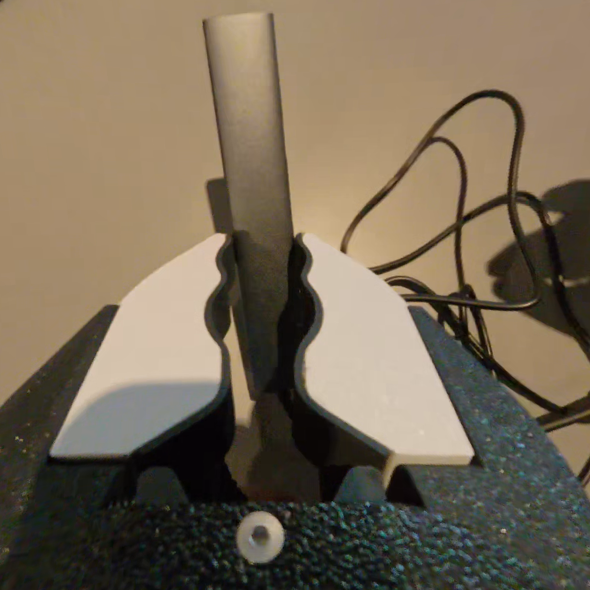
What depth would a depth sensor at the camera report for the surface at (158, 243)? Report lengths in cm. No need to be exact.
Answer:
18
Depth to the surface at (484, 172), please. Report lengths in cm. No need to be exact.
Answer:
20
how far is it the grey table seen at (0, 210) to the surface at (572, 193)
Report lengths in cm. No need to be exact.
Answer:
28
From the camera's point of view, is the surface at (192, 278) more than 8 cm away? Yes or no?
Answer:
Yes.
What is the true 3D distance from the long grey USB hub seen at (247, 130) to the surface at (122, 478)? Report lengths in cm. No need to be exact.
Answer:
10
30 cm: is the long grey USB hub seen at (247, 130) farther than that from the camera? Yes or no?
Answer:
No.
